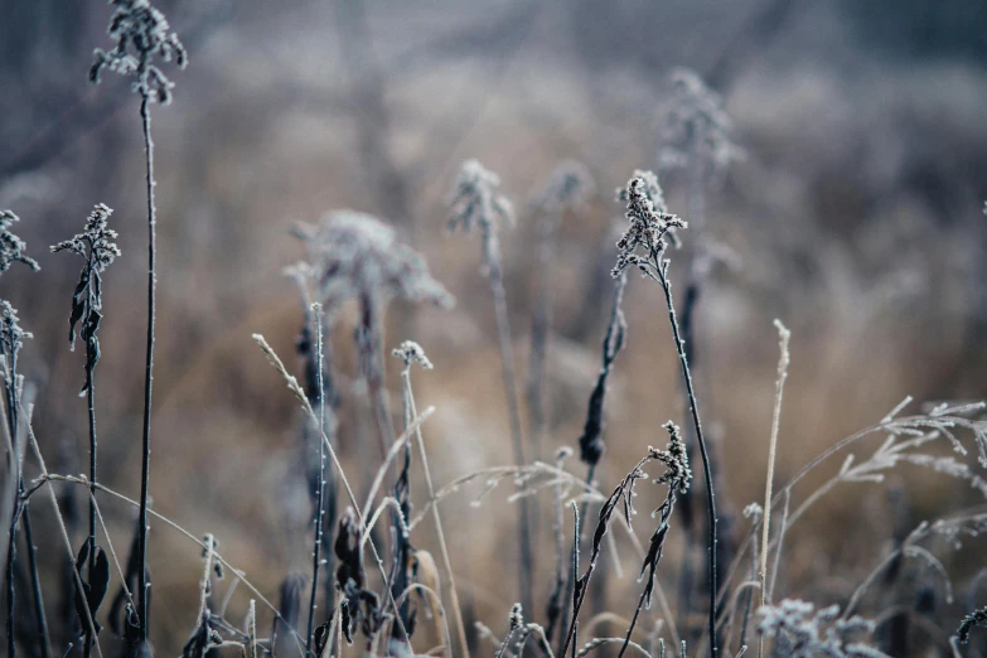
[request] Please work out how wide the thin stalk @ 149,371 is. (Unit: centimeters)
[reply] 0.5 cm
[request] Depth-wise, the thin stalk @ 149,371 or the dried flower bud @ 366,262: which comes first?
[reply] the thin stalk
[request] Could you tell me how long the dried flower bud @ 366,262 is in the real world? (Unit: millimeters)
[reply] 164 mm
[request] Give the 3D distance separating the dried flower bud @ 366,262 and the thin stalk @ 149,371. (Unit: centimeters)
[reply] 22.1 cm
